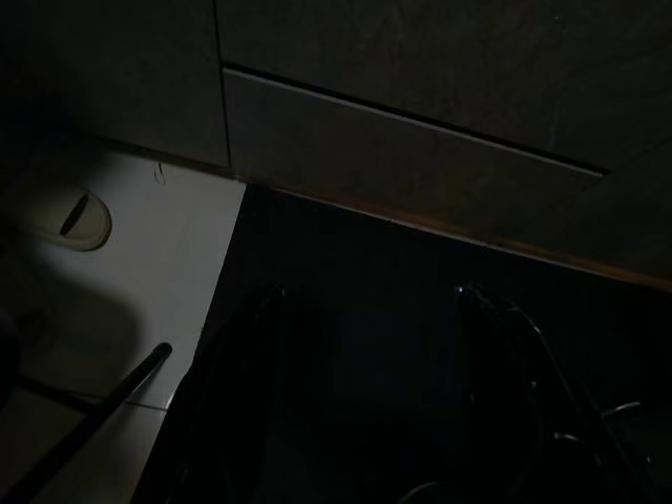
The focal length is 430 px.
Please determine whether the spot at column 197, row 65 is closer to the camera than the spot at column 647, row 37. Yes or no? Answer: No
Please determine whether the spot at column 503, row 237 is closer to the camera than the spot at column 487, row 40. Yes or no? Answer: No
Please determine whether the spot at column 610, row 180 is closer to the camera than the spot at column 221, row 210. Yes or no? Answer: Yes
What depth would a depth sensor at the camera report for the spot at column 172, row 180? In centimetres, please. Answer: 81.3cm
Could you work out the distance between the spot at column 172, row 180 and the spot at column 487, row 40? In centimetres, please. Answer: 61.9cm
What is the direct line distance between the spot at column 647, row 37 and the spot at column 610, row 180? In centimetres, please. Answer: 23.2cm
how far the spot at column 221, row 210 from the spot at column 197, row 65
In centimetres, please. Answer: 32.6cm
